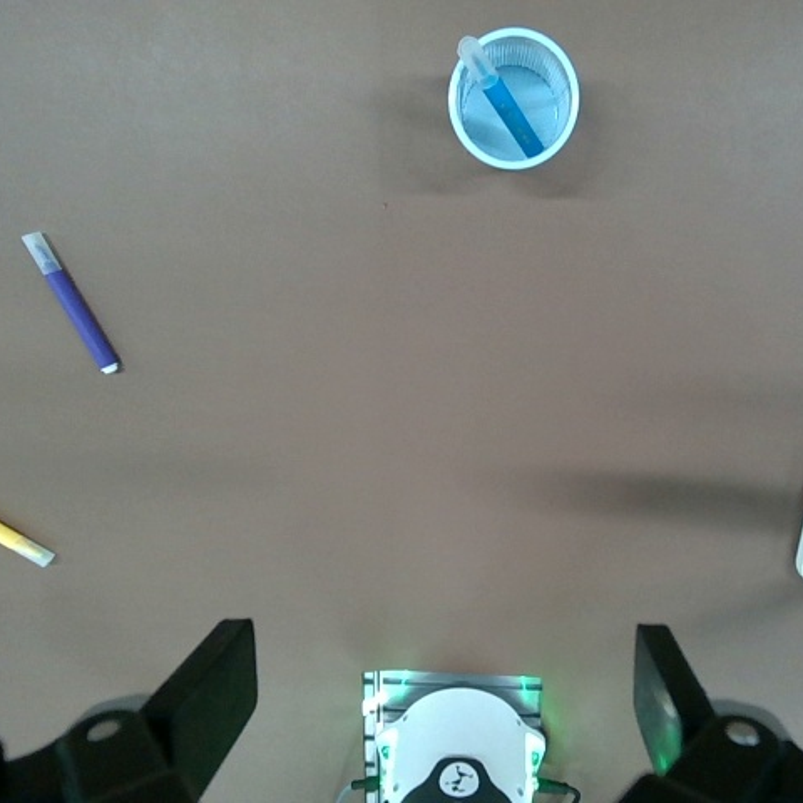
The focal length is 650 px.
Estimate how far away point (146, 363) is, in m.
0.598
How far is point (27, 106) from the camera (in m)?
0.532
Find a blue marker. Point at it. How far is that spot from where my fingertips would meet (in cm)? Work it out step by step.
Where the fingertips would meet: pixel (451, 639), depth: about 16.4 cm
Blue marker: pixel (61, 283), depth: about 56.7 cm
Forward = object depth - fingertip depth = 56.7 - 16.4 = 40.3 cm
Right of the fingertips: about -37.2 cm
Down from the fingertips: about -16.6 cm
Straight-line distance = sqrt(forward^2 + right^2 + down^2) = sqrt(40.3^2 + (-37.2)^2 + (-16.6)^2) = 57.3 cm
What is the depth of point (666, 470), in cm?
63.1
